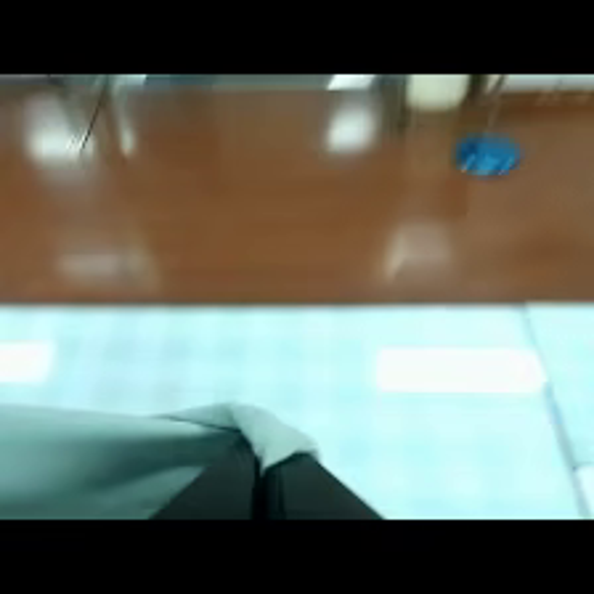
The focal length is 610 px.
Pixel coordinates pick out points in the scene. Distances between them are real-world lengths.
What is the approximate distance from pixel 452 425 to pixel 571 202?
0.476 metres

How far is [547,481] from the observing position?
0.678 metres

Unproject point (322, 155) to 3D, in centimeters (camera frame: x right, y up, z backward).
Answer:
(11.5, 31.3, -108.5)

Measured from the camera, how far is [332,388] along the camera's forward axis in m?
0.770

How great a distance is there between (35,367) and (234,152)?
1.757 feet

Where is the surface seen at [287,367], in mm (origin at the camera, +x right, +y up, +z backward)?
(39, -49, -796)

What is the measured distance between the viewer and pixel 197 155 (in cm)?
110.7

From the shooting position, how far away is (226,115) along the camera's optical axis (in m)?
1.182

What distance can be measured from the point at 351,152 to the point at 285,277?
32.7cm

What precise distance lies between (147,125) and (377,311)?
623mm

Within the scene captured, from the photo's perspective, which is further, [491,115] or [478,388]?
[491,115]

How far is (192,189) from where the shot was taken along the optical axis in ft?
3.427

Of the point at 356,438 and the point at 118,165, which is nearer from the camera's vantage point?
the point at 356,438

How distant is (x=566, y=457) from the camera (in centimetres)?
69.4

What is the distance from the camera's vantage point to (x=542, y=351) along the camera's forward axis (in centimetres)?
79.1

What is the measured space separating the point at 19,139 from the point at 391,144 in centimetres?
70.2

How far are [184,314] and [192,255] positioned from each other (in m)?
0.118

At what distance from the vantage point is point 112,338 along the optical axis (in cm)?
84.6

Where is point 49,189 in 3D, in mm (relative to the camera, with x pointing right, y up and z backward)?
(-366, 246, -1065)

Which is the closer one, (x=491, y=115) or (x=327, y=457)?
(x=327, y=457)

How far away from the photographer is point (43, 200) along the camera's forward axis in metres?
1.049
